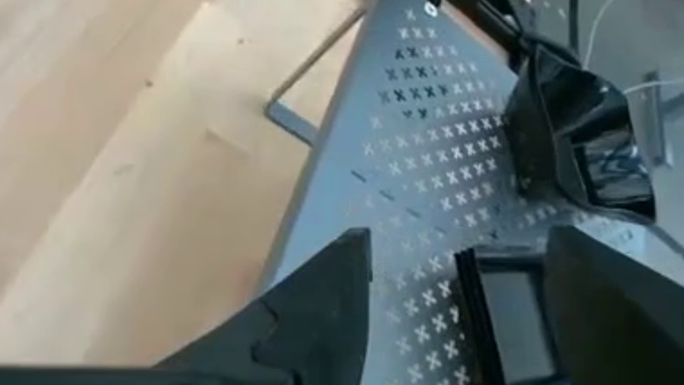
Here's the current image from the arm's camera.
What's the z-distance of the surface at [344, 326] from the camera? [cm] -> The camera sees the surface at [344, 326] at a depth of 8.0cm.
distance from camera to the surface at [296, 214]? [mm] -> In camera coordinates, the surface at [296, 214] has a depth of 223mm.
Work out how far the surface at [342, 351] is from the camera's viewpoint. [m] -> The surface at [342, 351] has a depth from the camera of 0.080m.
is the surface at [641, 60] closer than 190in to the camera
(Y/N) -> Y
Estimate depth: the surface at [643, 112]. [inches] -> Relative to the camera, the surface at [643, 112] sits at a depth of 108.0in.
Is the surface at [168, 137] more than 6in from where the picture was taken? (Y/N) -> Y
